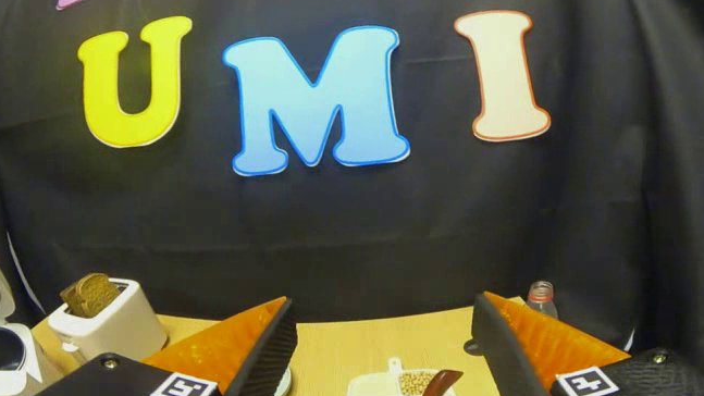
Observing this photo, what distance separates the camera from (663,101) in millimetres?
495

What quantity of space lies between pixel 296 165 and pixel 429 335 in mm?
437

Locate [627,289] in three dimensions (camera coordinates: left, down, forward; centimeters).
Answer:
(-63.6, 27.7, 61.0)

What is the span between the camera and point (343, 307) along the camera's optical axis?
27.10 inches

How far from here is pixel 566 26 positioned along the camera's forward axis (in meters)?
0.559

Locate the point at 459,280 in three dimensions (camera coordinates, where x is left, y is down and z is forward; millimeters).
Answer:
(-214, 194, 669)

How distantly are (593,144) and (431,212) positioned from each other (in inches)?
14.82

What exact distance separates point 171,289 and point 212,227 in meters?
0.189

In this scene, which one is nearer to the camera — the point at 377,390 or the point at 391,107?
the point at 377,390

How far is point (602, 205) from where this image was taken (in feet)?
1.952

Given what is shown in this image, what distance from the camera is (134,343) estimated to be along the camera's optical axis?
45.8 centimetres

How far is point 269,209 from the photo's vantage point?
653mm

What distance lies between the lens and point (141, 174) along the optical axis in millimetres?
592

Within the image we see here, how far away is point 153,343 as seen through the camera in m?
0.522

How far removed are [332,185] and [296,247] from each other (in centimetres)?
15.6

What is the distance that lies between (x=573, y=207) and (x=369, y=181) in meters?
0.433

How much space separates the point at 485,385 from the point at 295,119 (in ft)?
1.989

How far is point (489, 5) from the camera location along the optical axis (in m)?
0.568

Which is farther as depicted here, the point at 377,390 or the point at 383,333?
the point at 383,333

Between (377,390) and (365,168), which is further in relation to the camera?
(365,168)

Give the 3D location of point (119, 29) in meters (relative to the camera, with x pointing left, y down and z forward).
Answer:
(0.485, -0.358, 0.509)
